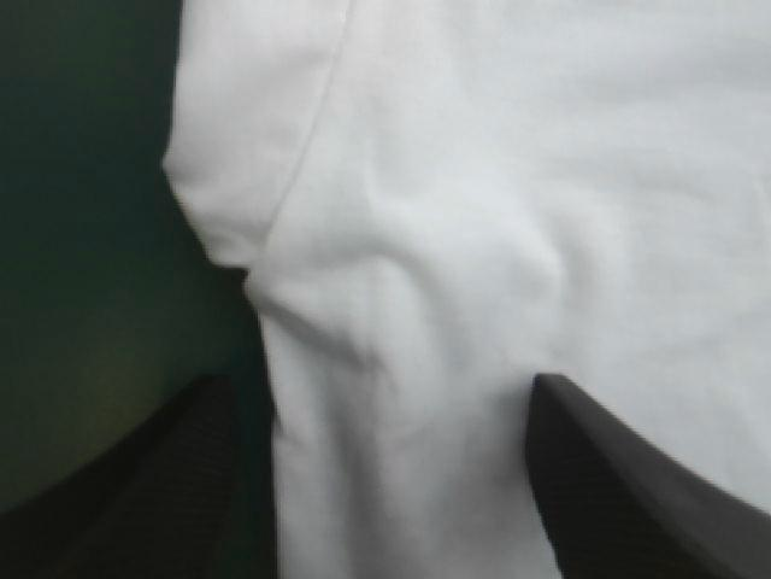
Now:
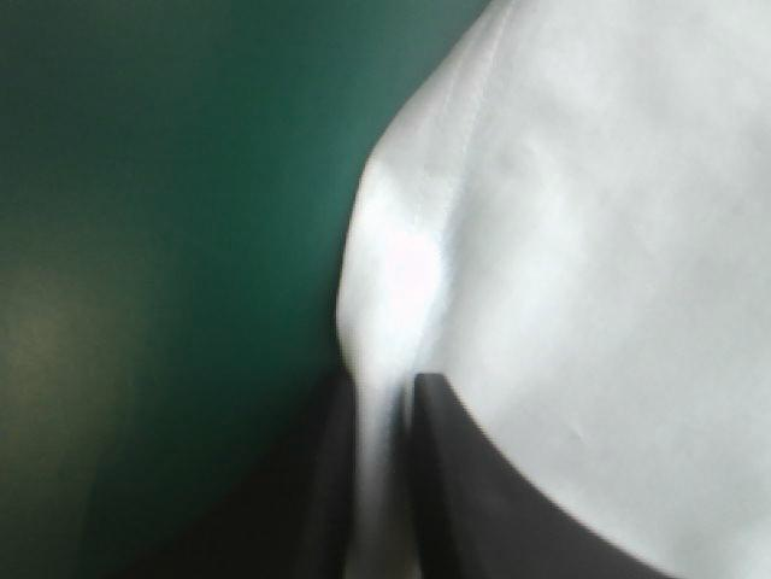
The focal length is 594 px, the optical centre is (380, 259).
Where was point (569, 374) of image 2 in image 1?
out of view
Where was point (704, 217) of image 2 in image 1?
out of view
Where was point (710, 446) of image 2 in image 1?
out of view
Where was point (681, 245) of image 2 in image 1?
out of view
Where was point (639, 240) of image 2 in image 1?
out of view
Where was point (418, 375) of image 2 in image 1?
moved
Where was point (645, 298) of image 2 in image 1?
out of view
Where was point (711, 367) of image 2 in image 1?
out of view
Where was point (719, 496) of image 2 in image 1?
out of view
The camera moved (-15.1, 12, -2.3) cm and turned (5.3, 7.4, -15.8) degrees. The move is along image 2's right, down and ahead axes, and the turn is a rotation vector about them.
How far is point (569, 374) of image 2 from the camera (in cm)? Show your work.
In image 1: out of view, so can't triangulate
Estimated depth ≈ 12.7 cm
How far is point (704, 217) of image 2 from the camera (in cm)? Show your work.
In image 1: out of view, so can't triangulate
Estimated depth ≈ 13.4 cm
